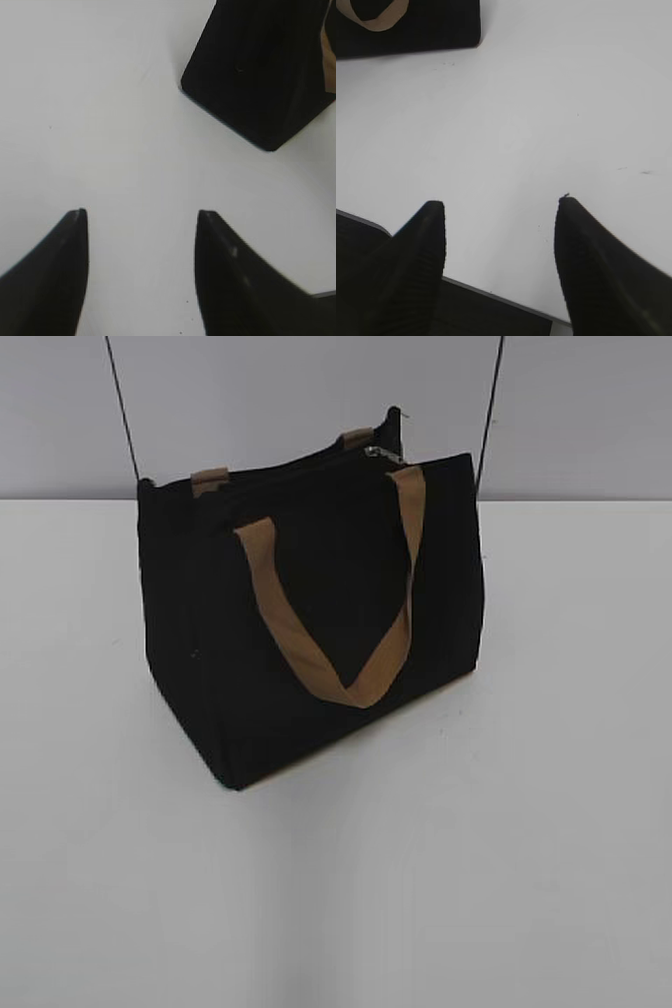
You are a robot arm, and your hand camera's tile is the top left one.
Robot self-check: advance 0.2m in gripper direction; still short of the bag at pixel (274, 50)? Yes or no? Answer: yes
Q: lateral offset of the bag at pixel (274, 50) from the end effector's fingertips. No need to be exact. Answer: right by 0.14m
